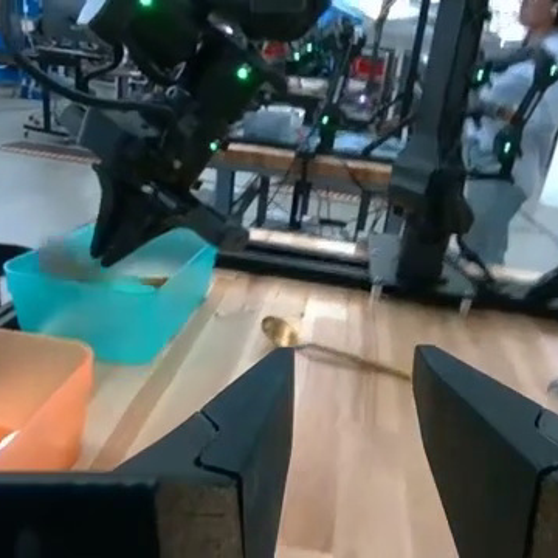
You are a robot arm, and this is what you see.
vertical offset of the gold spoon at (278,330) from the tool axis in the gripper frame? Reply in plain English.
The up/down move of the end effector in its own frame that lines it up with the gold spoon at (278,330) is 143 millimeters down.
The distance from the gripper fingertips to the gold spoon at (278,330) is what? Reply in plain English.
Right now, the gold spoon at (278,330) is 357 millimeters from the gripper tips.
